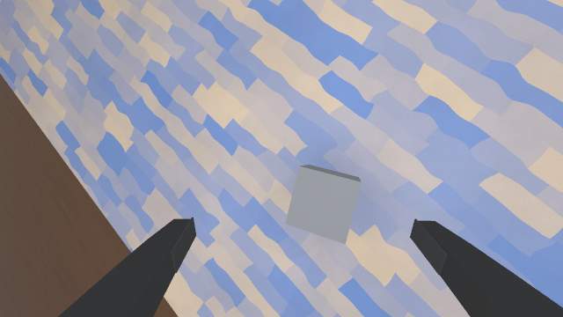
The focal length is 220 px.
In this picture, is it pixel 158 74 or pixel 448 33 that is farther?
pixel 158 74

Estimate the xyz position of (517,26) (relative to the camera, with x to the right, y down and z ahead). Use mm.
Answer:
(137, -76, 130)

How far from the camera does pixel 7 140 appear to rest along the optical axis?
1.277m

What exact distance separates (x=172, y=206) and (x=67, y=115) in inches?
6.56

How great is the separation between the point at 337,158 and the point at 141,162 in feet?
0.593

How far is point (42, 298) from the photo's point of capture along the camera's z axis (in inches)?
46.55

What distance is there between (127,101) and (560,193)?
0.327 m

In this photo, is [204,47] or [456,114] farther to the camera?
[204,47]

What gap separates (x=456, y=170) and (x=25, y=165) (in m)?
1.874

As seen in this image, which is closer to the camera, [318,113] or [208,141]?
[318,113]

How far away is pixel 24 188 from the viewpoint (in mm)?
1231

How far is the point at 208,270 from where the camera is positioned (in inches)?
7.47

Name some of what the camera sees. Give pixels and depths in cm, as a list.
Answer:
- cube [324,202]: 12.6 cm

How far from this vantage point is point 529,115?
5.04 inches

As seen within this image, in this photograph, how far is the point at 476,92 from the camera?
13.5 centimetres

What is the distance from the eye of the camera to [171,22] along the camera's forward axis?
201 mm

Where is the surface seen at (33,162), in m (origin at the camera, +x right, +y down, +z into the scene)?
(-1.341, 0.021, 1.207)

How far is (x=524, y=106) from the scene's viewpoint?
12.8 centimetres
